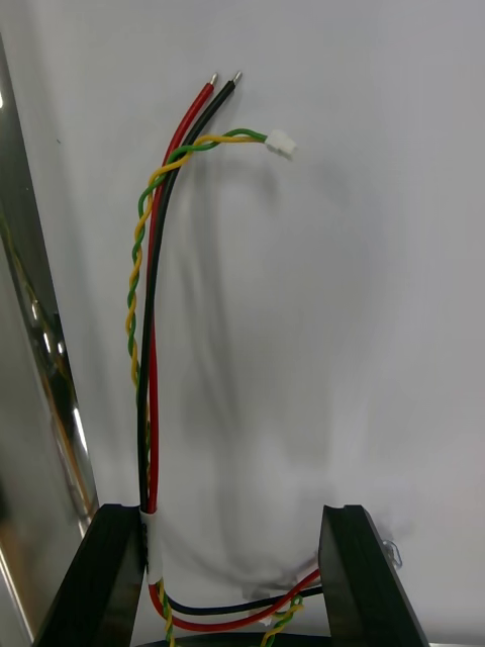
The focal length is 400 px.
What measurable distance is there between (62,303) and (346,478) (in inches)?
3.73

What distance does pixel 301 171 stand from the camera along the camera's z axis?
3.59 inches

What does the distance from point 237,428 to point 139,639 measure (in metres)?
0.095

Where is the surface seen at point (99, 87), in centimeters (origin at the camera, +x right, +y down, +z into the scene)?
(-3.0, -5.3, 8.9)

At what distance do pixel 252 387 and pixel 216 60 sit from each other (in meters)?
0.079

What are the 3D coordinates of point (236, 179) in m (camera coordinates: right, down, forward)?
(0.001, -0.033, 0.093)

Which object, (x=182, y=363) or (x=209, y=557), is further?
(x=209, y=557)

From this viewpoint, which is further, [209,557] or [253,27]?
[209,557]

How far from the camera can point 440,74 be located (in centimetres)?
8.3

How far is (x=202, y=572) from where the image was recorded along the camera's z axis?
134 mm

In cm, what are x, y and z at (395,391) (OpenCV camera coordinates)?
(4.3, 1.8, 10.7)

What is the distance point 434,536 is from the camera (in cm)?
12.1

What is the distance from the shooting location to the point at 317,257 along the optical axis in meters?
0.097

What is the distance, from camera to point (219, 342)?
106 millimetres

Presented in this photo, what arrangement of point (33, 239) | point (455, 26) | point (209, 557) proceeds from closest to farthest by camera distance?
point (455, 26), point (33, 239), point (209, 557)

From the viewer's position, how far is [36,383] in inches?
4.28

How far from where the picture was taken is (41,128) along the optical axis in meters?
0.093

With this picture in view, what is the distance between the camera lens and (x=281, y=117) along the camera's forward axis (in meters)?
0.088

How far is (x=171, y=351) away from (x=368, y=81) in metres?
0.079

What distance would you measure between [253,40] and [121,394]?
3.67 inches

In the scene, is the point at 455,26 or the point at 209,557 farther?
the point at 209,557

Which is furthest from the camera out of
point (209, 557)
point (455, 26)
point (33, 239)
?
point (209, 557)

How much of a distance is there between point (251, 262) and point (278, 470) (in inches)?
2.46
